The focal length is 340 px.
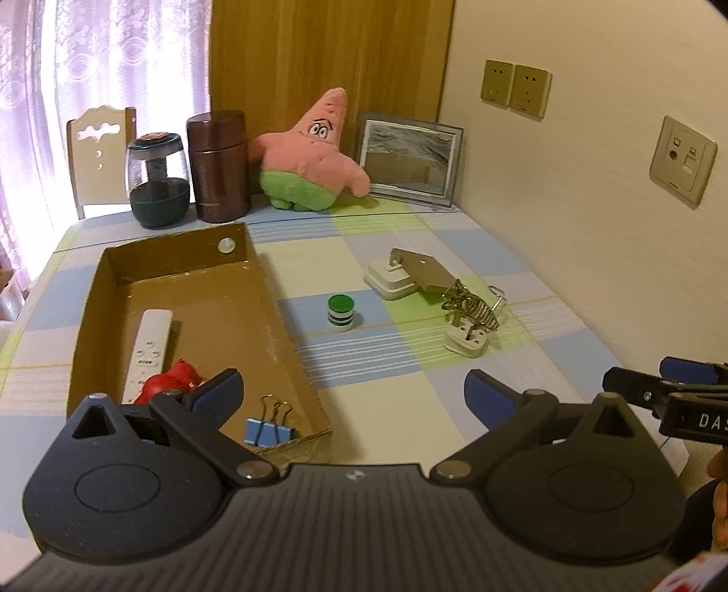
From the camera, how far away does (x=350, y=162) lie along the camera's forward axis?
0.60 meters

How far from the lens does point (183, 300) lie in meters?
0.41

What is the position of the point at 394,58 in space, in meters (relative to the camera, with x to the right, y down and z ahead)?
(0.084, -0.488, 0.595)

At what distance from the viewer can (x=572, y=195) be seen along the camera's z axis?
1.414ft

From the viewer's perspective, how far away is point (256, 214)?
0.61 metres

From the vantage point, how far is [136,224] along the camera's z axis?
55.4 cm

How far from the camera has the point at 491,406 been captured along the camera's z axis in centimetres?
10.9

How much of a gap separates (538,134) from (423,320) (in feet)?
1.22

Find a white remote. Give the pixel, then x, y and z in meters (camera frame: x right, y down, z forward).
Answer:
(148, 351), at (-0.222, 0.067, 0.313)

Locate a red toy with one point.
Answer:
[171, 383]

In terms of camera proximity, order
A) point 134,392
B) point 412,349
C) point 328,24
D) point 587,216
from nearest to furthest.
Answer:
point 134,392
point 412,349
point 587,216
point 328,24

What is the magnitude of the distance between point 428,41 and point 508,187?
1.231ft

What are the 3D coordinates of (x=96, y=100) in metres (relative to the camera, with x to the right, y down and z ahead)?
(-1.102, -0.805, 0.959)

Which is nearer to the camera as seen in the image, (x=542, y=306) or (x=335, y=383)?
(x=335, y=383)

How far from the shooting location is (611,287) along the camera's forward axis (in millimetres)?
387

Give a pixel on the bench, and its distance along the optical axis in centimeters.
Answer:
(401,401), 32.4 centimeters

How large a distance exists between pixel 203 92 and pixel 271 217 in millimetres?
1006

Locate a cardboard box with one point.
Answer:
(278, 310)

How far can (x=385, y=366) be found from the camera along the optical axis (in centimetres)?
35.9

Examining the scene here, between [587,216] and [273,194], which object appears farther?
[273,194]

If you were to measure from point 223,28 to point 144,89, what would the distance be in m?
0.95
